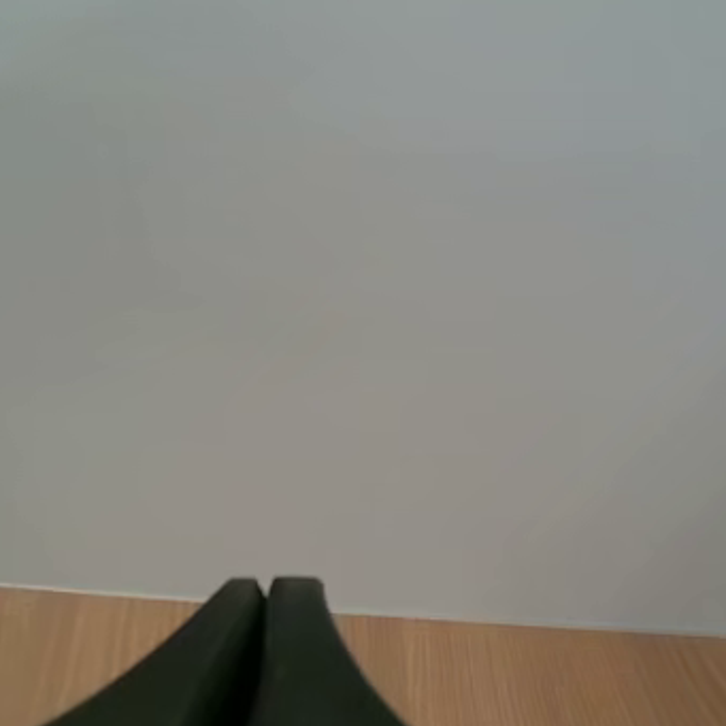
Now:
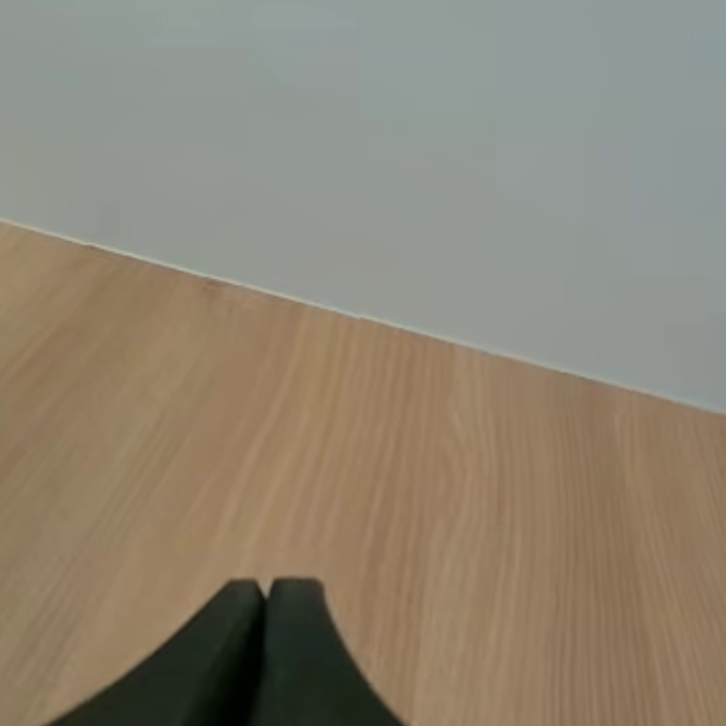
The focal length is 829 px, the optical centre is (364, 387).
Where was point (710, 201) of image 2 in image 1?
[453, 450]
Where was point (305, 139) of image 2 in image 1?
[44, 450]
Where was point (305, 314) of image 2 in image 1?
[82, 604]
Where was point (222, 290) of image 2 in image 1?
out of view
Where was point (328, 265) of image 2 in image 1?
[98, 552]
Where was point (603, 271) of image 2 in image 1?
[369, 520]
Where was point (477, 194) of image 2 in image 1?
[230, 474]
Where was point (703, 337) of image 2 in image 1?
[477, 559]
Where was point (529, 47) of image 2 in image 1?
[247, 348]
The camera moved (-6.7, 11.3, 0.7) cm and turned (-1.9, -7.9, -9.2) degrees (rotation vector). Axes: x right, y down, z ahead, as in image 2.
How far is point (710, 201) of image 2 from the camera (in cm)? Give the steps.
Match in image 1: (453, 450)
Lens distortion: small
Corrected for the turn = (453, 450) rotated by (1.9, 7.9, 9.2) degrees = (561, 447)
Disparity in y = 447 - 201 = 246 px
Pixels from centre = 447 - 387 = 60 px
Depth = (focal length * move down - pixels from centre * move ahead) / disparity = (829 * 11.3 - 60 * 0.7) / 246 = (9367.7 - 42) / 246 = 9325.7 / 246 = 37.9 cm
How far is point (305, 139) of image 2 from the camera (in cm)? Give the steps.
Match in image 1: (44, 450)
Lens distortion: small
Corrected for the turn = (44, 450) rotated by (1.9, 7.9, 9.2) degrees = (166, 380)
Disparity in y = 380 - 139 = 241 px
Pixels from centre = 380 - 387 = -7 px
Depth = (focal length * move down - pixels from centre * move ahead) / disparity = (829 * 11.3 - (-7) * 0.7) / 241 = (9367.7 - (-4.9)) / 241 = 9372.6 / 241 = 38.9 cm
